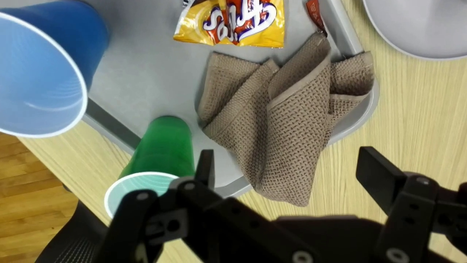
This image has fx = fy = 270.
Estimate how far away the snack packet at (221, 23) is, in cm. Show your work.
Physical span: about 10.6 cm
Endpoints: (177, 23), (284, 23)
Span in the image = 284 - 177 = 107 px
Distance from the camera = focal length * physical span / span in the image = 270 * 10.6 / 107 = 26.7 cm
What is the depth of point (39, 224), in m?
1.52
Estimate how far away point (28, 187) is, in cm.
136.1
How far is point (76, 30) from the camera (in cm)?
20.1
